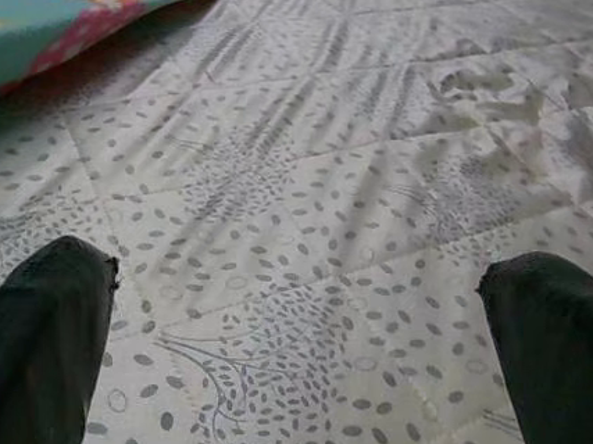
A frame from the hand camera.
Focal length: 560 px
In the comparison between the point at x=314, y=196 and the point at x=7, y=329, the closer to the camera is the point at x=7, y=329.
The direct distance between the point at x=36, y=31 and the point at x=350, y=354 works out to 30.6 centimeters.
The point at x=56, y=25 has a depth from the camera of 40.2 centimeters.
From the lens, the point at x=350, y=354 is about 27.9 centimeters away.
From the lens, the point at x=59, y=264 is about 8.2 centimeters away.
